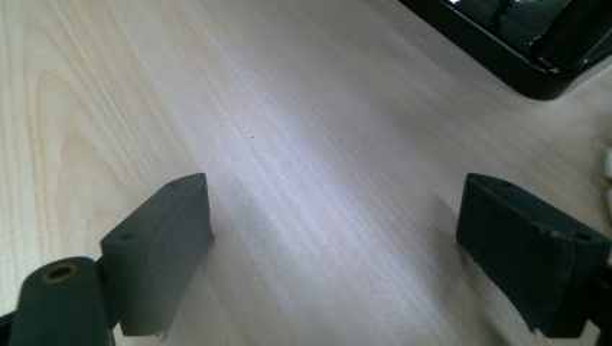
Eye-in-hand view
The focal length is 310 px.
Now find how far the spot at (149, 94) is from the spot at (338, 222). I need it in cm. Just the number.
9.6
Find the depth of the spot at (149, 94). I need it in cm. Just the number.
13.3
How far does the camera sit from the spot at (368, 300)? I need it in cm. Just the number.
9.2
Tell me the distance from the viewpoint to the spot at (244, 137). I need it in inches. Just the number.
4.8
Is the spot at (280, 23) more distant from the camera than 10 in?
No
